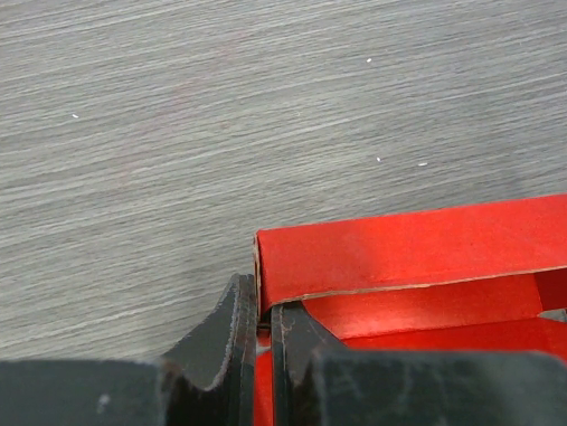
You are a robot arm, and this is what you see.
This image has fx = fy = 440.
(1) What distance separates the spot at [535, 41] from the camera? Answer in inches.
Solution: 9.6 in
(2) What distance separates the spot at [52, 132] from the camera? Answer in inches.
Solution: 8.5 in
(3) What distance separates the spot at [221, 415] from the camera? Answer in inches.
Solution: 1.9 in
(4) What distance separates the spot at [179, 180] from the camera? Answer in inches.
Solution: 8.3 in
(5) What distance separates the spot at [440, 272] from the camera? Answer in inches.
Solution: 4.5 in
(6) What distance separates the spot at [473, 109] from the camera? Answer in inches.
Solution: 9.0 in
